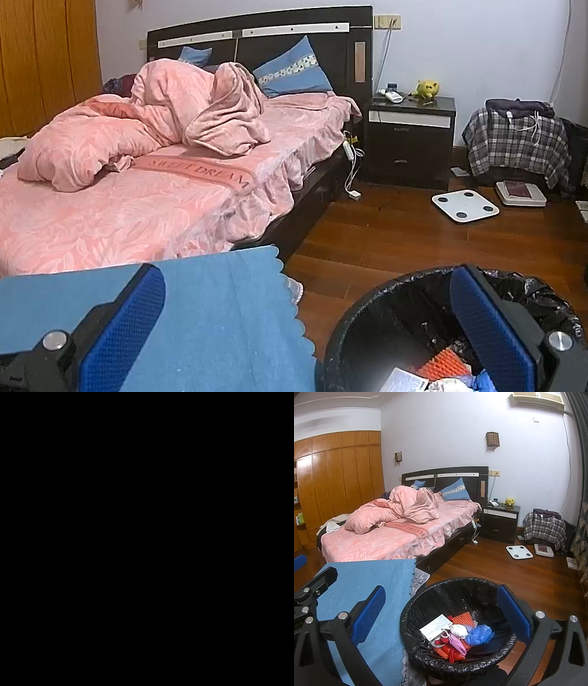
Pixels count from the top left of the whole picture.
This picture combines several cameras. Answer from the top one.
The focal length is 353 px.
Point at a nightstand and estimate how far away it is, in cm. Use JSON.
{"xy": [412, 140], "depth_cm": 184.9}
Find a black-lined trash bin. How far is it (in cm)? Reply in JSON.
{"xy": [352, 346], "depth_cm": 40.8}
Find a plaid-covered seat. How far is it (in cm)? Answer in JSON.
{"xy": [518, 146], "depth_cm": 172.6}
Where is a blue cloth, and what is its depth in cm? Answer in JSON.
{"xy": [215, 380], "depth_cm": 35.3}
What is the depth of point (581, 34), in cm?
153.8
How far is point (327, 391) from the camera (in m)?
0.324
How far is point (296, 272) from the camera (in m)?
1.321
